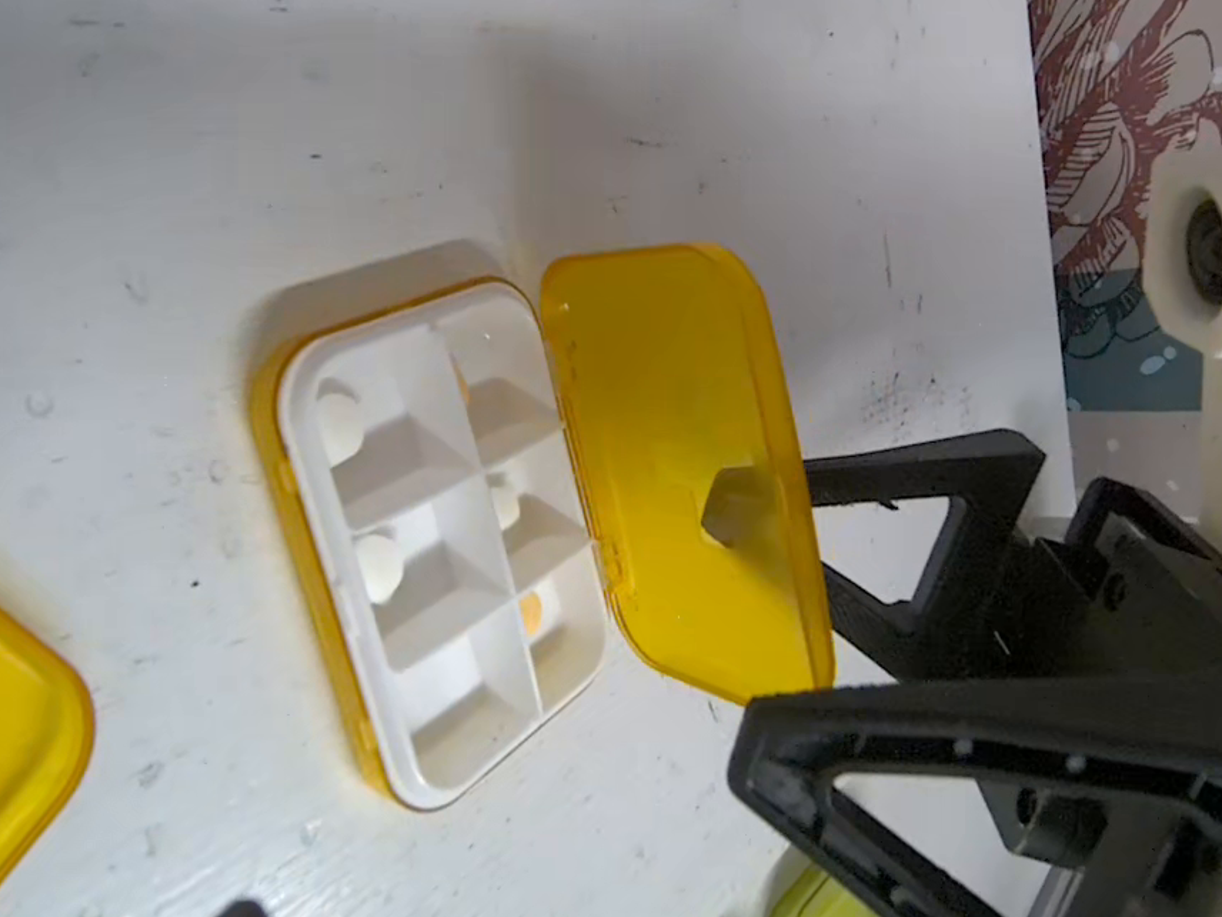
Q: How wide do my fingers need to spread to hold the half-open orange pillbox?
[A] 105 mm [B] 56 mm [C] 16 mm [D] 30 mm
A: A
Q: Camera-to-half-open orange pillbox range?
[A] 219 mm [B] 412 mm [C] 776 mm
A: A
